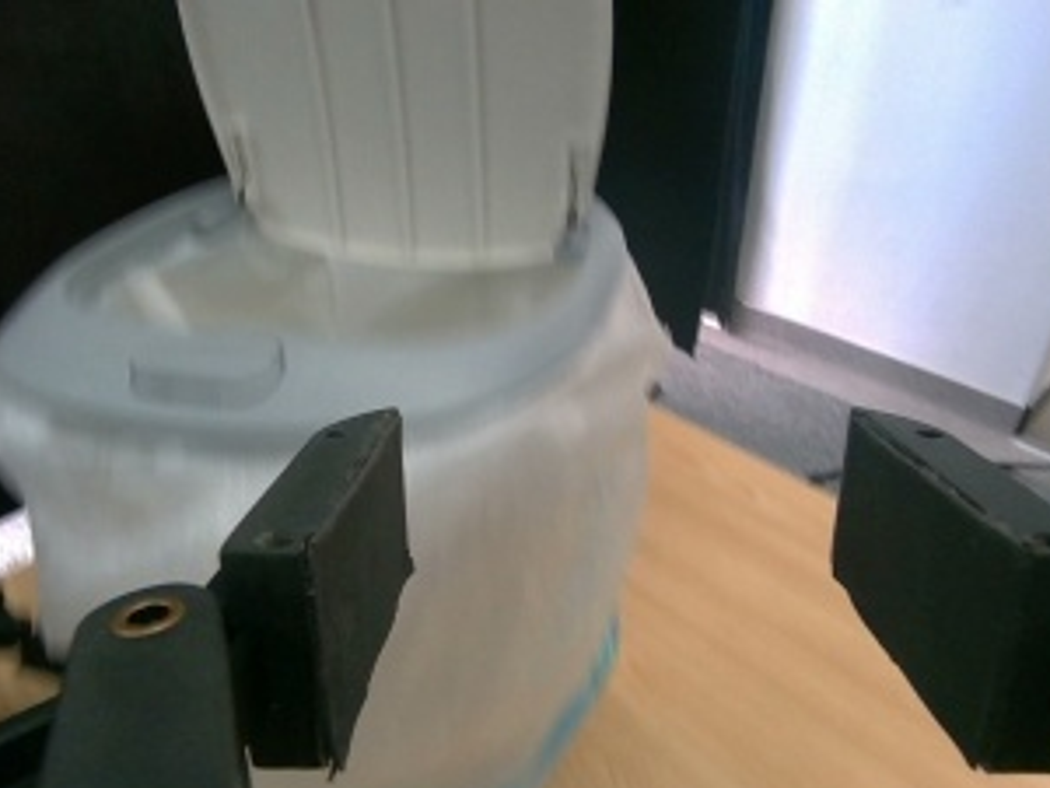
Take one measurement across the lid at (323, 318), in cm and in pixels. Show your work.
True size ≈ 17.6 cm
Edges: (25, 299), (587, 336)
Size in the image = √((587 - 25)² + (336 - 299)²) = 563 px
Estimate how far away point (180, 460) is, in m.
0.186
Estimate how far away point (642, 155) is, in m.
1.408
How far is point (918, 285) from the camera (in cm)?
166.1
